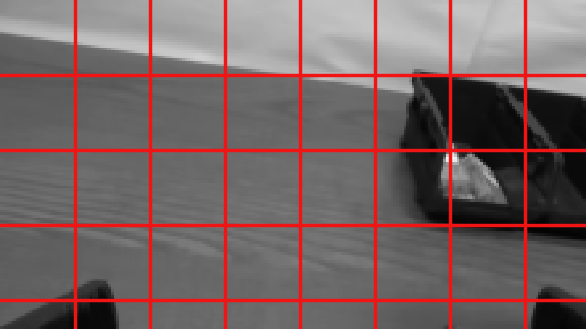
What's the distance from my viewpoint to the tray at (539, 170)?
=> 14.1 inches.
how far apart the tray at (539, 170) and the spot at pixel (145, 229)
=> 12.8 inches.
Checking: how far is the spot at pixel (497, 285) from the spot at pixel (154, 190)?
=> 11.3 inches.
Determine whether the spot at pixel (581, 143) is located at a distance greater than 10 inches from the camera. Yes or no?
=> Yes.
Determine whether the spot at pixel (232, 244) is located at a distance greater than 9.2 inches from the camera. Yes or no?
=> Yes.
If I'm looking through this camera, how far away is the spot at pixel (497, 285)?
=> 12.9 inches.
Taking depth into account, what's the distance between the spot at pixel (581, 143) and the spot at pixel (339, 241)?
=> 11.6 inches.
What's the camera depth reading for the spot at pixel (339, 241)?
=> 13.7 inches.
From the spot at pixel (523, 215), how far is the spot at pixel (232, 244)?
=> 9.5 inches.
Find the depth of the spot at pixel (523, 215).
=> 14.0 inches.
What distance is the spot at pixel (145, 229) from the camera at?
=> 13.3 inches.
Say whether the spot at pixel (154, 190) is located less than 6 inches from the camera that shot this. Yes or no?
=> No.
